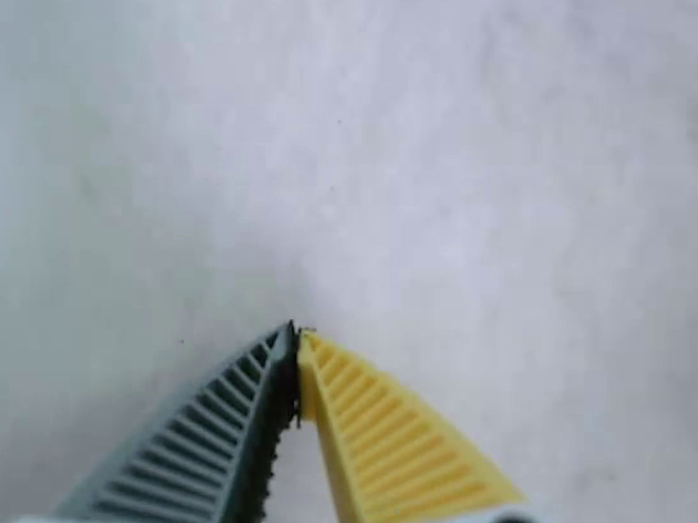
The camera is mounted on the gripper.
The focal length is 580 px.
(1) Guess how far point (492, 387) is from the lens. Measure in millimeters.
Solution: Approx. 139 mm
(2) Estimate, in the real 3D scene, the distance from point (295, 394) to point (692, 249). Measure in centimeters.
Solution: Approx. 9.9 cm
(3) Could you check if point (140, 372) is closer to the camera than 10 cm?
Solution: No
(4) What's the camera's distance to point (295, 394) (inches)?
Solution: Approx. 4.8 in
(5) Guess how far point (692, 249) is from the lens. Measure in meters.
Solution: Approx. 0.139 m
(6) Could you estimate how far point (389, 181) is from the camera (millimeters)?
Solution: Approx. 147 mm
